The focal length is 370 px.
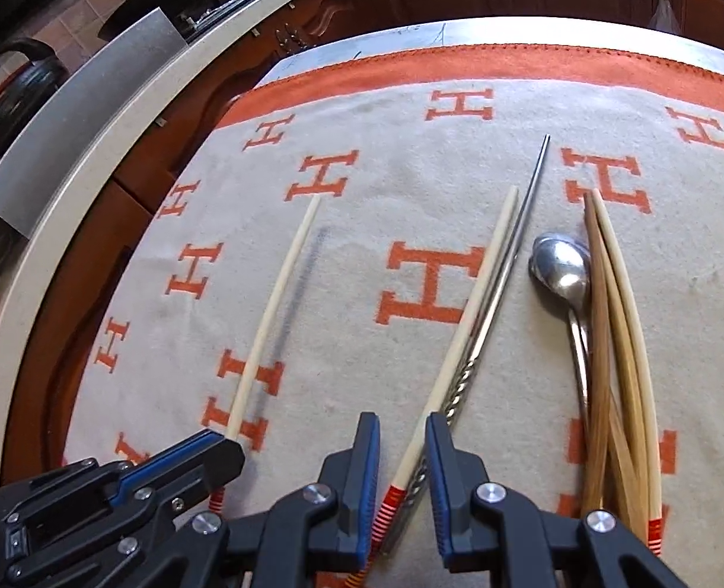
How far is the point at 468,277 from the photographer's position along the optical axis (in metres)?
0.155

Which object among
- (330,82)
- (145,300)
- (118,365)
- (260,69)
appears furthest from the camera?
(260,69)

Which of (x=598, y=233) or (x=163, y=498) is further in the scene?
(x=598, y=233)

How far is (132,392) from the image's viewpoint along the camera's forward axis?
0.212 m

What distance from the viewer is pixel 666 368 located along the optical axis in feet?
0.332

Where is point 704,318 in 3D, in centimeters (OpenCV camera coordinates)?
(14.3, 0.6, 10.1)

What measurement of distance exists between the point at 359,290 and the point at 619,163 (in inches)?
6.29

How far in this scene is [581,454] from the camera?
0.102m

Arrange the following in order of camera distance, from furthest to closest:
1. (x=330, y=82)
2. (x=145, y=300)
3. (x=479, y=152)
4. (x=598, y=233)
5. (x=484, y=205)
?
(x=330, y=82) > (x=145, y=300) > (x=479, y=152) > (x=484, y=205) > (x=598, y=233)

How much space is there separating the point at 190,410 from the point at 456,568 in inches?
6.70

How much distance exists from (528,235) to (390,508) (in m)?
0.132

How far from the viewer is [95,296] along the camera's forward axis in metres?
0.325

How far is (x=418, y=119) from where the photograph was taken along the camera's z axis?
0.747 ft

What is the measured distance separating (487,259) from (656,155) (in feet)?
0.429

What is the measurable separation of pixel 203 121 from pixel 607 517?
543 millimetres

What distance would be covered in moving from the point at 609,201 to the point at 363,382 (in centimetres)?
14.8

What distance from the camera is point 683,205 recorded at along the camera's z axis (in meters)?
0.127

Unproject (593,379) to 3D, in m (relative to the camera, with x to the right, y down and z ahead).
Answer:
(0.083, 0.030, 0.109)

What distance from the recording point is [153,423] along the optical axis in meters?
0.190

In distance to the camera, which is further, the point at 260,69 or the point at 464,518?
the point at 260,69

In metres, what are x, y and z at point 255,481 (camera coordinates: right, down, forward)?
(-0.052, 0.084, 0.147)

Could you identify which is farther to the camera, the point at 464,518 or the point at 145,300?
the point at 145,300

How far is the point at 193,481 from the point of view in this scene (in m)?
0.109
